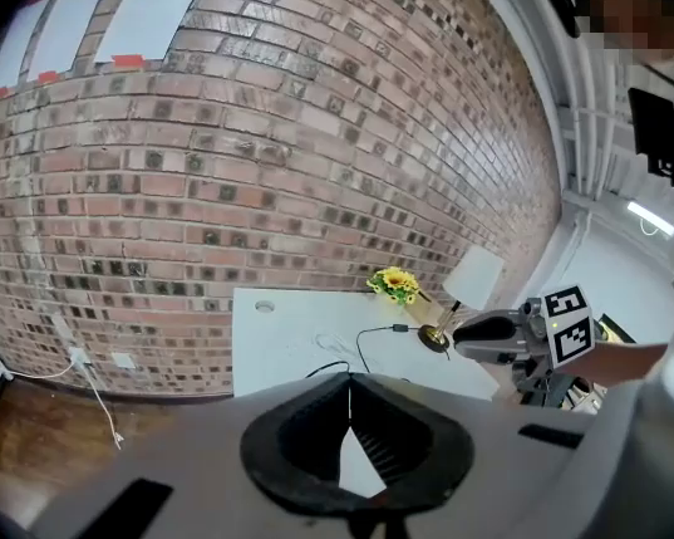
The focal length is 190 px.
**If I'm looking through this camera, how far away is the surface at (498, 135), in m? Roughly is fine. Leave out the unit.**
0.68

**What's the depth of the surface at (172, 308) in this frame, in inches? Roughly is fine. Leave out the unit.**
20

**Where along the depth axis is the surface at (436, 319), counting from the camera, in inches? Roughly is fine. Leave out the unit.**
29

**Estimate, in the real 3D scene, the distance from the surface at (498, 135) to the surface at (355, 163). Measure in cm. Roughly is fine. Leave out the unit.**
87

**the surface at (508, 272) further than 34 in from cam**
Yes

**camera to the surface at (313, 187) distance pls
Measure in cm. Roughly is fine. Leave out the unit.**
53

